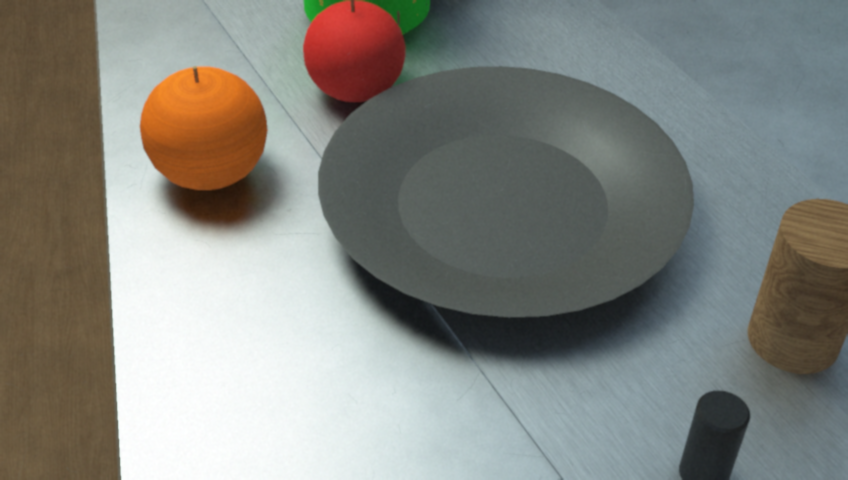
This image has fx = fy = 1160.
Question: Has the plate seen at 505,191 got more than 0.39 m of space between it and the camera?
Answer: yes

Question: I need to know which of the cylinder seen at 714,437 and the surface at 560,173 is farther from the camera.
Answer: the surface at 560,173

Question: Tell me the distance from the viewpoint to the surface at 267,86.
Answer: 0.770 m

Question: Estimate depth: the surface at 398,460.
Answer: 0.562 m

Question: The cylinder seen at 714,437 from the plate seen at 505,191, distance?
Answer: 0.225 m

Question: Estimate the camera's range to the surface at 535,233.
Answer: 0.666 m

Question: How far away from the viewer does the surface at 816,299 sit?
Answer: 0.562 m

